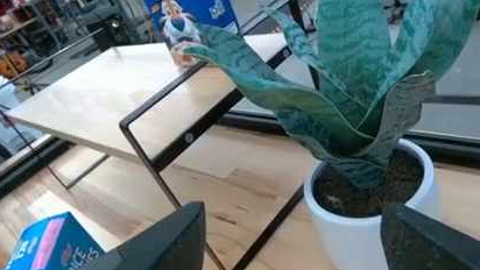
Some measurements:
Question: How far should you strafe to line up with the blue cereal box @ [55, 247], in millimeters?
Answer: Looks like 164 millimetres to the left.

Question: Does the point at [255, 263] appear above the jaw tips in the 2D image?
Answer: No.

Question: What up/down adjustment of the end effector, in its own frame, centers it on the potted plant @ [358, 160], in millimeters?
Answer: Go 37 millimetres down.

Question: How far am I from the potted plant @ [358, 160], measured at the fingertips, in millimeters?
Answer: 154 millimetres, roughly.

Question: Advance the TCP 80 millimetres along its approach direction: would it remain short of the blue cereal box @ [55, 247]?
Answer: yes

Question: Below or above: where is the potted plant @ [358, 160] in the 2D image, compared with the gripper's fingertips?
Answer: The potted plant @ [358, 160] appears above the gripper's fingertips in the 2D image.

